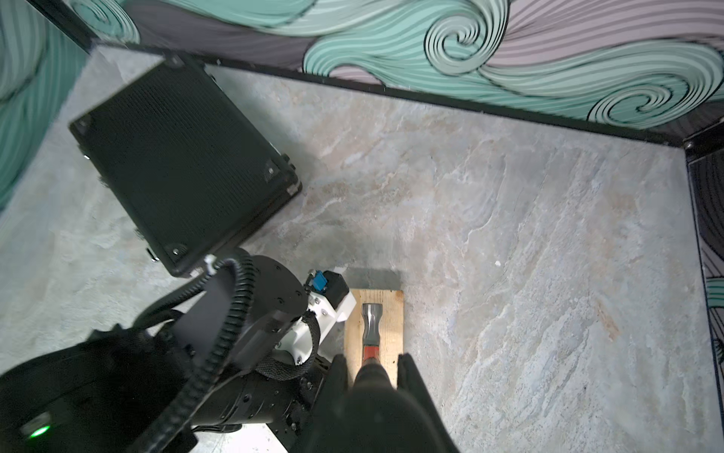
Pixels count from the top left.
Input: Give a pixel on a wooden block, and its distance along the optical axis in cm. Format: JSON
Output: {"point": [393, 313], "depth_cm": 35}
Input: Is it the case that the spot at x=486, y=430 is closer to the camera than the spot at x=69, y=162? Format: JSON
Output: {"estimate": true}
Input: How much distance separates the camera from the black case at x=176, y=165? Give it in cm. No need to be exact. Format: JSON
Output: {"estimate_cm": 37}
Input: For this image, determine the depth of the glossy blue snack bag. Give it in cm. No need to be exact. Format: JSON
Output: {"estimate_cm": null}
